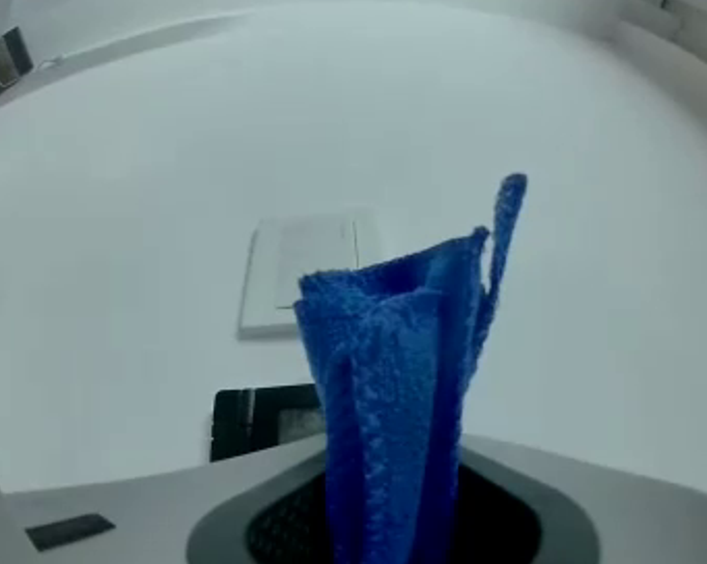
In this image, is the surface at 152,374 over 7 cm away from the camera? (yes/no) yes
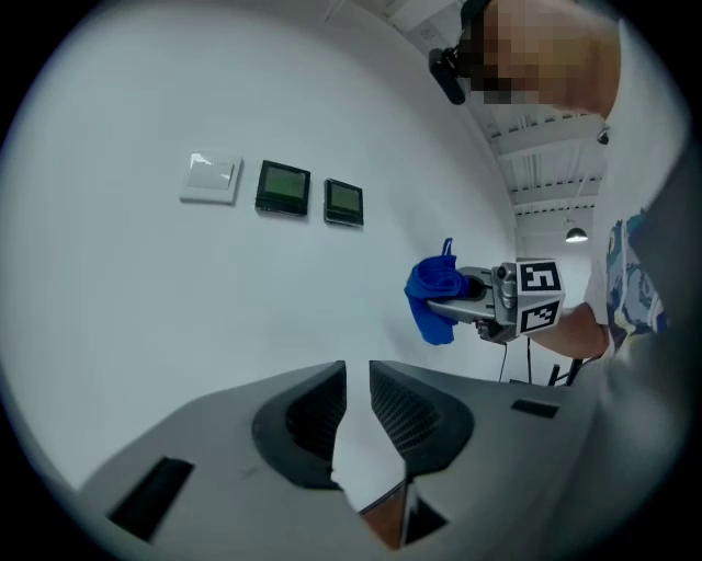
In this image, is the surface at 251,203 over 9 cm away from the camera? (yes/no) yes
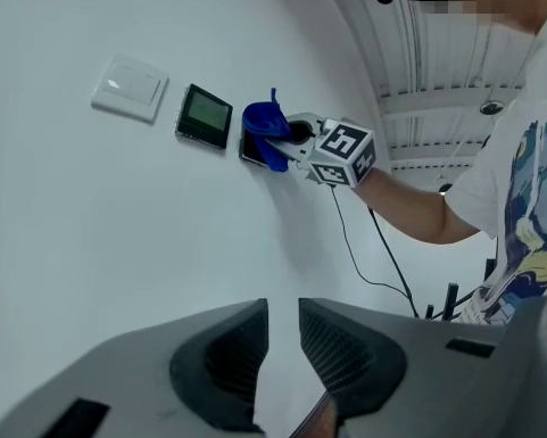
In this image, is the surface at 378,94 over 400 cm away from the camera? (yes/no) no
